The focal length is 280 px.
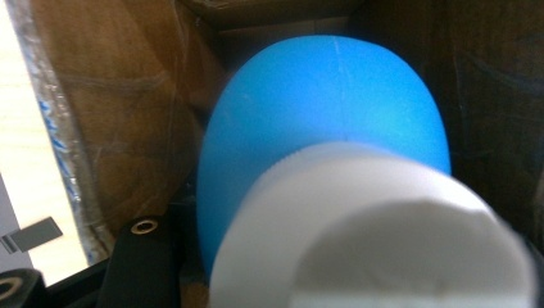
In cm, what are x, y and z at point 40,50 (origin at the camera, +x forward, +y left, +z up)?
(5.1, 4.3, 1.9)

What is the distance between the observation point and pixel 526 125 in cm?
6.3

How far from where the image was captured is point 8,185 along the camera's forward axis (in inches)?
9.92

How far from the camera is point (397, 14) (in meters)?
0.119

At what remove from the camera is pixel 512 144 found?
66 millimetres

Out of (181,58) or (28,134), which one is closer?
(181,58)

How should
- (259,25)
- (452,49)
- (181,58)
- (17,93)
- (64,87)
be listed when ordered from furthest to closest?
(17,93)
(259,25)
(181,58)
(452,49)
(64,87)

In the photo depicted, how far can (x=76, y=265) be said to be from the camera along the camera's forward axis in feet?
0.895

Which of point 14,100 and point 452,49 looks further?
point 14,100

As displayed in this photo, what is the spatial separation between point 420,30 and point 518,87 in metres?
0.048

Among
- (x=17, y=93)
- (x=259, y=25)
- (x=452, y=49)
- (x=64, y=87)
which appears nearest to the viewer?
(x=64, y=87)

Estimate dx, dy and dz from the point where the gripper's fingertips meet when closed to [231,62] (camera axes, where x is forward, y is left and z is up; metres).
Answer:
(0.087, 0.039, 0.074)

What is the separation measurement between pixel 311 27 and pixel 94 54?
16.1cm

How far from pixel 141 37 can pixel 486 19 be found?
0.317 ft

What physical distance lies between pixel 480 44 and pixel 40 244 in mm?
360

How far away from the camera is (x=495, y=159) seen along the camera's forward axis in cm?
7.2

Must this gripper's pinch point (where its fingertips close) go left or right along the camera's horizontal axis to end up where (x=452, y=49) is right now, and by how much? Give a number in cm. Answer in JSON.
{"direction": "right", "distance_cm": 4.6}

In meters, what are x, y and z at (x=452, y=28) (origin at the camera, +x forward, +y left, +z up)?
(0.085, -0.055, 0.039)

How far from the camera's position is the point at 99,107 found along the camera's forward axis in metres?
0.064

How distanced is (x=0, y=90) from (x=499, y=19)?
327 mm

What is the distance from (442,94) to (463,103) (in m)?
0.015

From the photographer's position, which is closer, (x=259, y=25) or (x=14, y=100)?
(x=259, y=25)

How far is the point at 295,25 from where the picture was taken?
19.2 centimetres

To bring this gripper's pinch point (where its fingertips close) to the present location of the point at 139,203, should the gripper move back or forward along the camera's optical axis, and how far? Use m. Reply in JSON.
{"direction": "back", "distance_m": 0.041}

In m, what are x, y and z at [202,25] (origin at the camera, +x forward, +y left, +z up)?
(0.148, 0.037, 0.069)

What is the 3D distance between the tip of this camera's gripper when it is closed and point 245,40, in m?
0.122

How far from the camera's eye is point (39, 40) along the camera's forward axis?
2.00 inches
